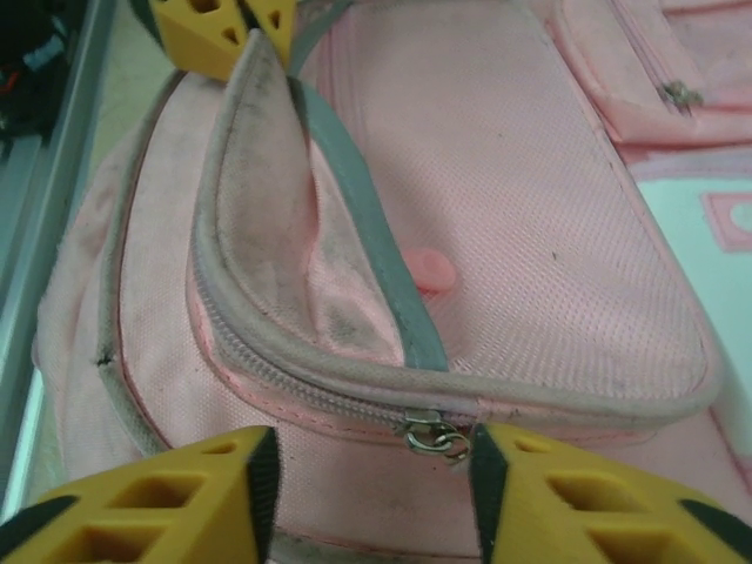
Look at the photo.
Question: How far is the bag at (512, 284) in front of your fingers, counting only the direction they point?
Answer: 5.9 centimeters

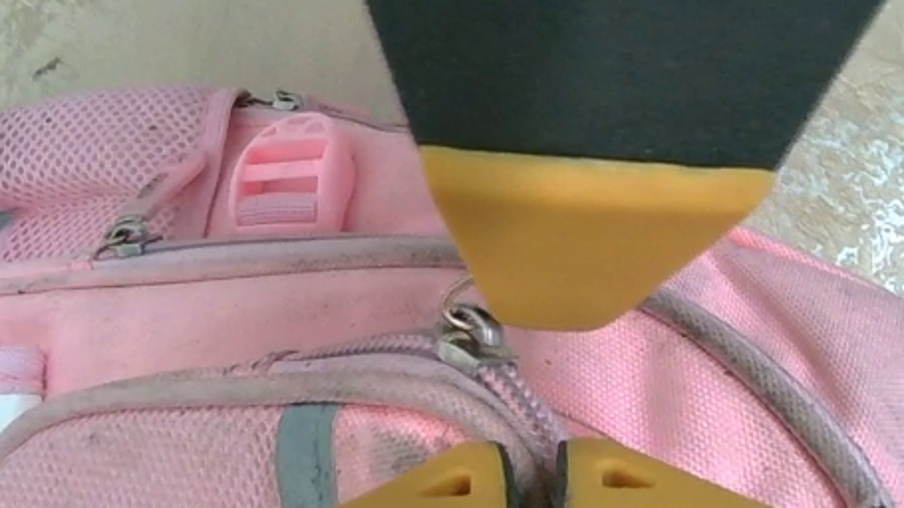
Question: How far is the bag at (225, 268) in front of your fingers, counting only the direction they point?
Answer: 8.1 centimeters

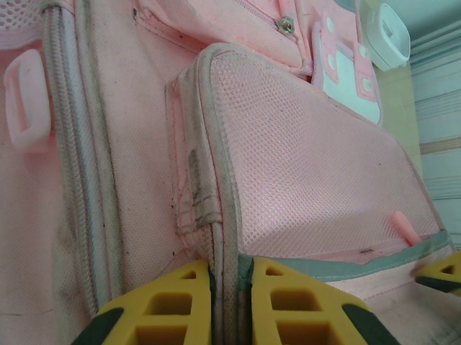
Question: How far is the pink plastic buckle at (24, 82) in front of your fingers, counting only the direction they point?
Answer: 4.1 centimeters

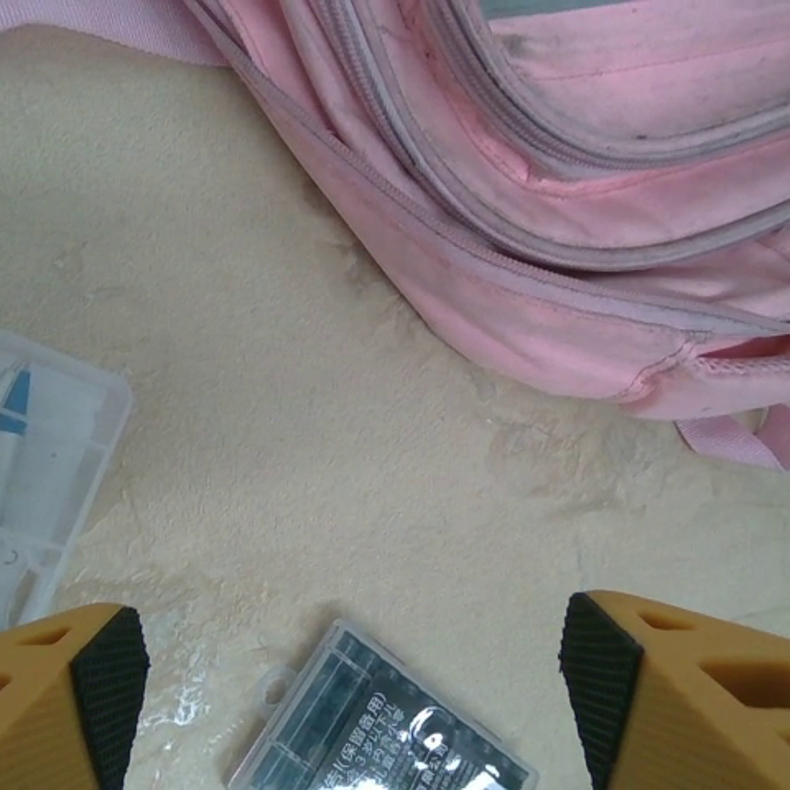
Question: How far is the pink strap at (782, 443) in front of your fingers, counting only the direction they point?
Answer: 16.9 centimeters

